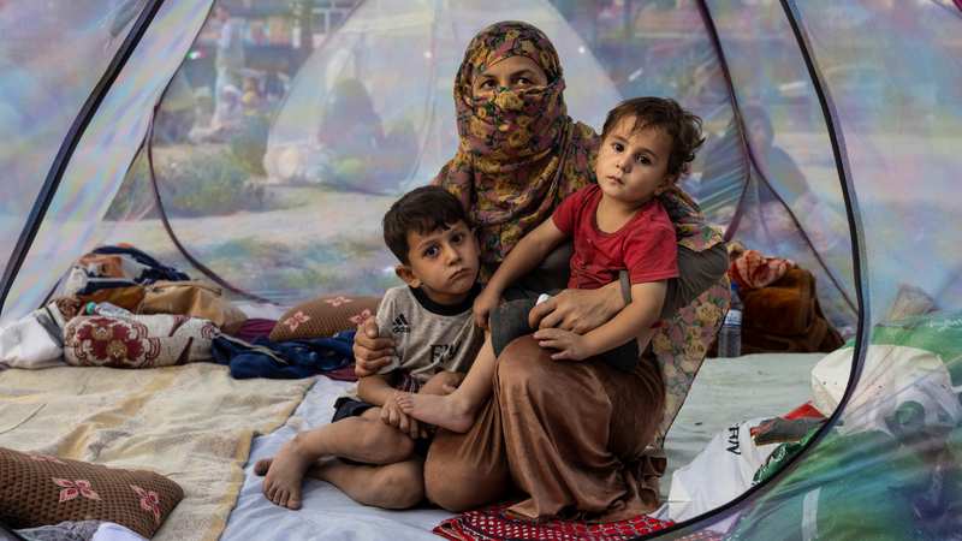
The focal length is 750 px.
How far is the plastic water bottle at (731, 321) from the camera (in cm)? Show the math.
Edges: (731, 281), (729, 357)
Physical size ≈ 29.9 cm
Size in the image = √((731 − 729)² + (357 − 281)²) = 76 px
Depth = focal length × physical size ÷ size in the image = 750 × 29.9 ÷ 76 = 295.1 cm
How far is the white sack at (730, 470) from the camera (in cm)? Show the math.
Edges: (667, 511), (772, 419)
Physical size ≈ 29.1 cm
Size in the image = √((772 − 667)² + (511 − 419)²) = 140 px
Depth = focal length × physical size ÷ size in the image = 750 × 29.1 ÷ 140 = 155.9 cm
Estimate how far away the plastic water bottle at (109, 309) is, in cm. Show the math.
Edges: (85, 310), (133, 313)
Physical size ≈ 18.3 cm
Size in the image = √((133 − 85)² + (313 − 310)²) = 48 px
Depth = focal length × physical size ÷ size in the image = 750 × 18.3 ÷ 48 = 285.9 cm
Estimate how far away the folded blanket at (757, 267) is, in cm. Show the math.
Edges: (727, 272), (795, 264)
Physical size ≈ 28.6 cm
Size in the image = √((795 − 727)² + (272 − 264)²) = 68 px
Depth = focal length × physical size ÷ size in the image = 750 × 28.6 ÷ 68 = 315.4 cm
